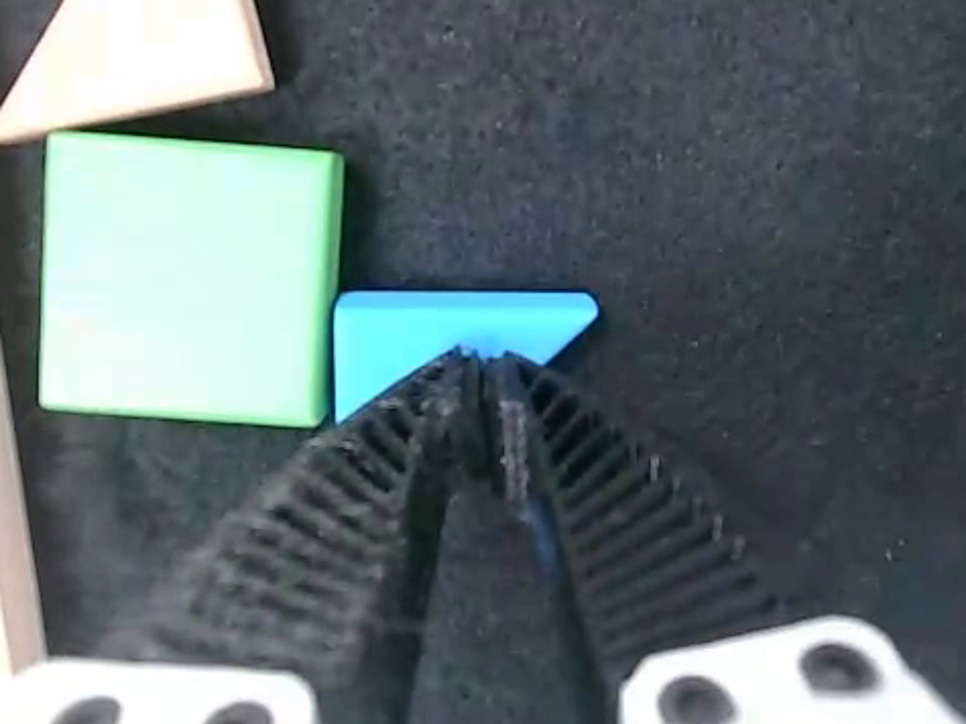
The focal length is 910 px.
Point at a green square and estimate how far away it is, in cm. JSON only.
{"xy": [190, 253], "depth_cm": 11.9}
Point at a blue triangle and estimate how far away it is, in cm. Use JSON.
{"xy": [389, 334], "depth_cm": 12.3}
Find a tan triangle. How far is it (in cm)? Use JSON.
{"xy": [153, 33], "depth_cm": 11.9}
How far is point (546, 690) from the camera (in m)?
0.138
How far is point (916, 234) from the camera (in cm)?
13.3
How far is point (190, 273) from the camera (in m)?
0.119
